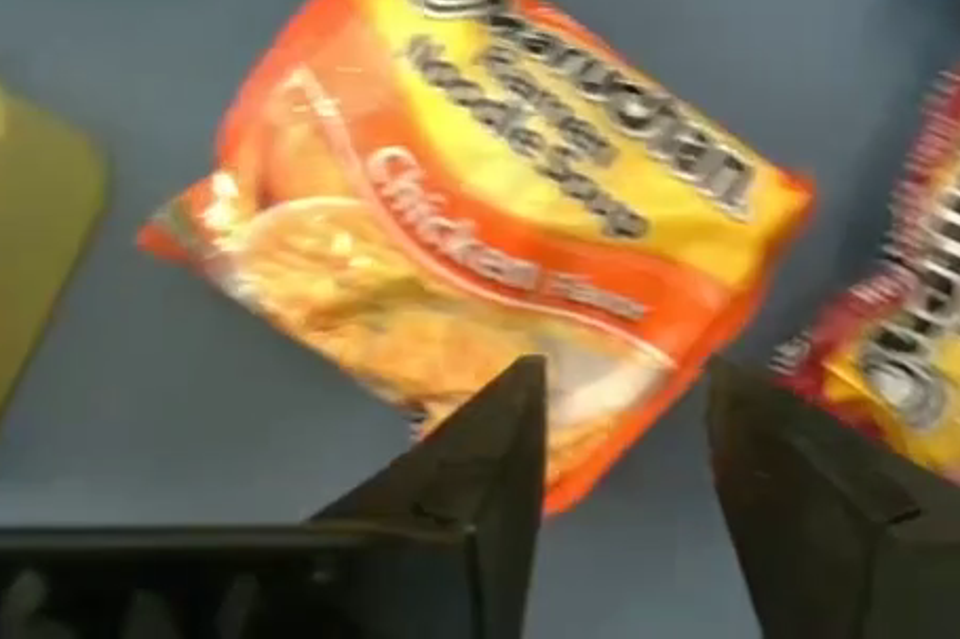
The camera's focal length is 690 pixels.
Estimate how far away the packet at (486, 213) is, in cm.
16.1
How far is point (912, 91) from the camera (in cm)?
18.7
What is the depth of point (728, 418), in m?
0.092
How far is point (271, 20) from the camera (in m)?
0.201
